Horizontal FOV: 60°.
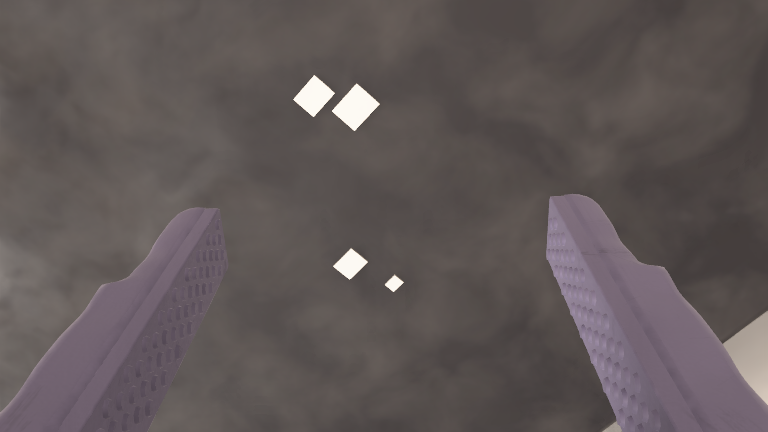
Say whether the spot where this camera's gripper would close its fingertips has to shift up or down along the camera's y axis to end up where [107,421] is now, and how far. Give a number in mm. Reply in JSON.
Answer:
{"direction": "down", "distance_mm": 27}

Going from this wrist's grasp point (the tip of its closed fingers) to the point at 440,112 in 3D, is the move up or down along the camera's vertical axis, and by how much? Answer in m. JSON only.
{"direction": "up", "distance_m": 0.051}

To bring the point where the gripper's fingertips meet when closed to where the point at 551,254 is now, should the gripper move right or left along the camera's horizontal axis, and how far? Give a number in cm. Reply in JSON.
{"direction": "right", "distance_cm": 4.0}

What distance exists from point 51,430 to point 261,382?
0.939 feet

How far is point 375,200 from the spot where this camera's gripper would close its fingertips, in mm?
157

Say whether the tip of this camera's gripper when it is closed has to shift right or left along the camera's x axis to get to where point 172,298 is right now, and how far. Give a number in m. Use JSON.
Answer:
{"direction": "left", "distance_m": 0.042}

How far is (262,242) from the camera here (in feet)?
1.101

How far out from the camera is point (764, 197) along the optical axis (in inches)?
12.59

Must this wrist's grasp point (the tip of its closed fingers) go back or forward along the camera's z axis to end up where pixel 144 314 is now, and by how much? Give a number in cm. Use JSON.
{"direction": "back", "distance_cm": 4.7}

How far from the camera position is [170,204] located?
32.8cm

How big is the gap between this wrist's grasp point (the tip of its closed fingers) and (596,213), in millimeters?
51

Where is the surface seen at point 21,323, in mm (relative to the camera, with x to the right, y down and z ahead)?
(-195, 58, 358)

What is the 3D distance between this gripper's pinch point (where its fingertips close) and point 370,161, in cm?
15.2

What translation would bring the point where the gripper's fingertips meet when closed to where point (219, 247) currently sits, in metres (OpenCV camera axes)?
(-0.041, 0.004, -0.003)

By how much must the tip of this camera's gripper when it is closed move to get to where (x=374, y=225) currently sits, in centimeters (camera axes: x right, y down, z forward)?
(-0.5, 0.1, 16.2)

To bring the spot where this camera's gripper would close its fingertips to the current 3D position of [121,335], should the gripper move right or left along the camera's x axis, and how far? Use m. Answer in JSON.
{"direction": "left", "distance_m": 0.045}

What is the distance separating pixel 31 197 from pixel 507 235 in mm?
235

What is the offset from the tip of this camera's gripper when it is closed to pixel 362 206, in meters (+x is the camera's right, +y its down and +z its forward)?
(-0.011, -0.009, 0.158)

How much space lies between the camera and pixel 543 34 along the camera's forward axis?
291mm

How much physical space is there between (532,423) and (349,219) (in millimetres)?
162
